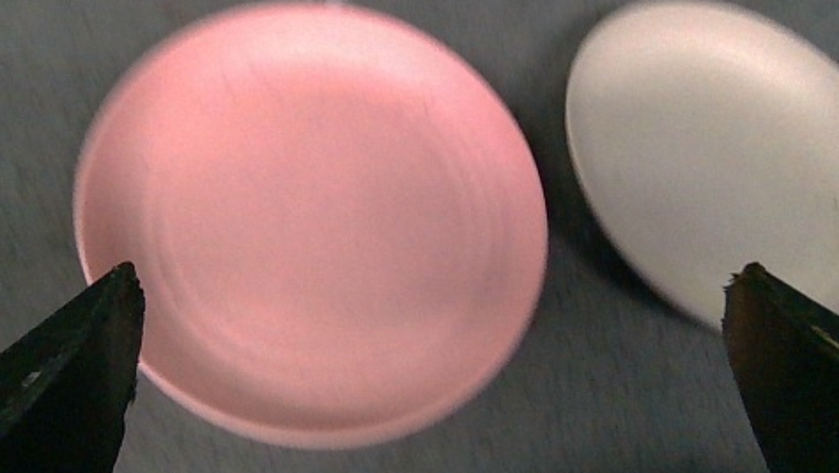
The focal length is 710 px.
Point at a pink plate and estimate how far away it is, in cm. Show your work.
Pixel: (315, 185)
Edge pixels: (196, 24), (432, 420)
Apparent size = √((432 − 196)² + (420 − 24)²) = 461 px
Actual size ≈ 22.7 cm
Depth = focal length × actual size ÷ apparent size = 710 × 22.7 ÷ 461 = 35.0 cm
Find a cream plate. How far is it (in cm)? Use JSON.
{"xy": [728, 149], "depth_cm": 42.6}
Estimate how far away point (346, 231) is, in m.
0.36
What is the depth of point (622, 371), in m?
0.34
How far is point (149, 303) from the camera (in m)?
0.32
